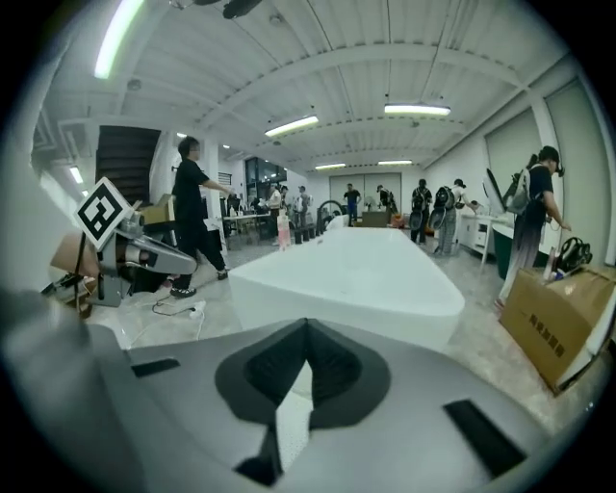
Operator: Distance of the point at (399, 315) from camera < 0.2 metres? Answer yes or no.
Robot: no
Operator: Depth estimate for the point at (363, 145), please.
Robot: around 4.1 metres
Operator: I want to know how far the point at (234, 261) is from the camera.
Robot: around 2.5 metres
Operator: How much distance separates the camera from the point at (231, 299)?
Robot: around 1.3 metres
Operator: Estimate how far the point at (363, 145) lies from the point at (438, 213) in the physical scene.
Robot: around 3.4 metres
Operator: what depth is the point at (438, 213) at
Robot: around 2.1 metres
